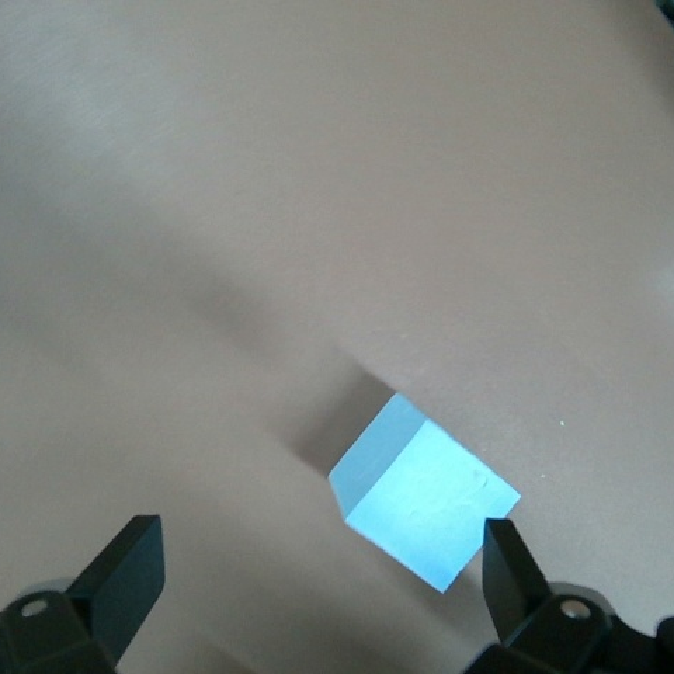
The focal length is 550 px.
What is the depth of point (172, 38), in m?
0.26
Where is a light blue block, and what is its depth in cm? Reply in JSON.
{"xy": [410, 487], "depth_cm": 24.3}
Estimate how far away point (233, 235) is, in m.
0.27
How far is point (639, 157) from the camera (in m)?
0.31
